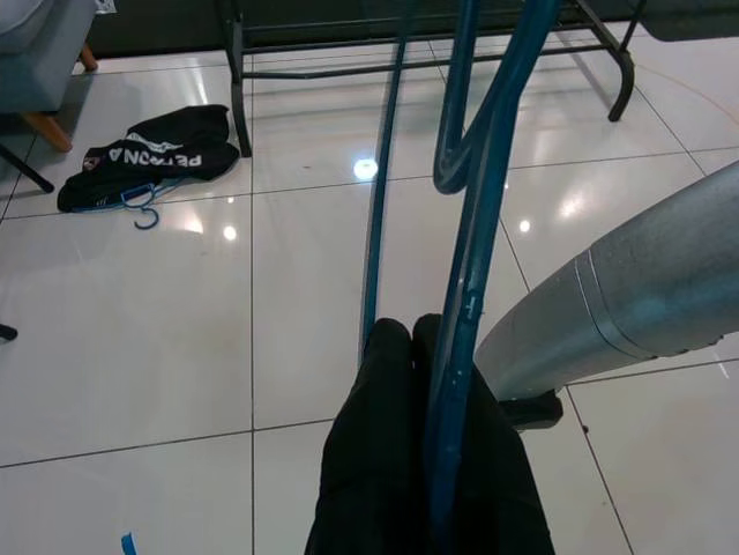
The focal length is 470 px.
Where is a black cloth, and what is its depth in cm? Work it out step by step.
Location: (180, 143)
Endpoints: (70, 177), (227, 135)
Size in pixels = √((227 − 70)² + (177 − 135)²) = 163 px
Actual size ≈ 35.7 cm
Distance from the camera = focal length × actual size ÷ size in pixels = 470 × 35.7 ÷ 163 = 102.9 cm
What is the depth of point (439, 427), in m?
0.06
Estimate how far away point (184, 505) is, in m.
0.71
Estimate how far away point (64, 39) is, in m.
1.02
